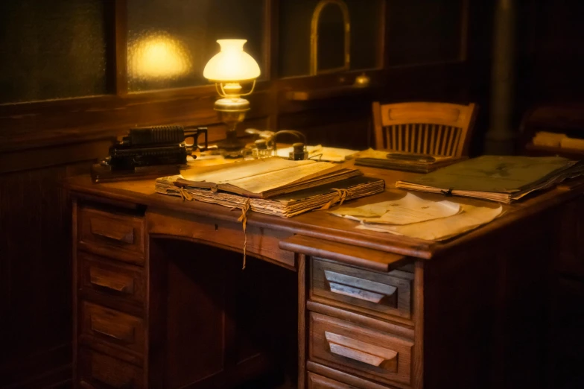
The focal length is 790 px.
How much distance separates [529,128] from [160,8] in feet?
8.54

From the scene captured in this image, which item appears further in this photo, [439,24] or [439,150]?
[439,24]

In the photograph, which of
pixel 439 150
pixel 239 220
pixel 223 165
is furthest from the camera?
pixel 439 150

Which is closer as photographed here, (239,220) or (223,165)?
(239,220)

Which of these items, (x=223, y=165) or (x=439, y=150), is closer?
(x=223, y=165)

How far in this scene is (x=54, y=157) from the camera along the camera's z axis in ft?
9.07

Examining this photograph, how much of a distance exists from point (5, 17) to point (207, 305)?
1.18 meters

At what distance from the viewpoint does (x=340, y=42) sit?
13.8 ft

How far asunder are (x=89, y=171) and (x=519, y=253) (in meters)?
1.55

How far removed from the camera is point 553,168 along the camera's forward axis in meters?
2.46

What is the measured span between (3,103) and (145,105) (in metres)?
0.58

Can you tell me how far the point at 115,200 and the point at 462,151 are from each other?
1557mm

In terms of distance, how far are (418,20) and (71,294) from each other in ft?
9.70

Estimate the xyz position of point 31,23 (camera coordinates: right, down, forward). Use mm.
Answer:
(-884, -581, 2676)

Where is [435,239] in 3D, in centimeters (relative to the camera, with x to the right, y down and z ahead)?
(33, 10, 182)

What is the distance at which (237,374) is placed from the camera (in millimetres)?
3006

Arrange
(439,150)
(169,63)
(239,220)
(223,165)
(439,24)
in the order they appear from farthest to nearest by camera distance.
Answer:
1. (439,24)
2. (439,150)
3. (169,63)
4. (223,165)
5. (239,220)

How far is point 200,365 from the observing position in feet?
9.16

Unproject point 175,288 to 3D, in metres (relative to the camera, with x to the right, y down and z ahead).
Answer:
(-0.38, 0.31, 2.58)

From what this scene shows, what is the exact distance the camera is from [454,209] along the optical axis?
2117mm

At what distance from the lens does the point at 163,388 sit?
2.61 metres

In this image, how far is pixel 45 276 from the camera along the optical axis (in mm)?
2826

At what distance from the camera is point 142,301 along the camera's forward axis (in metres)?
2.49
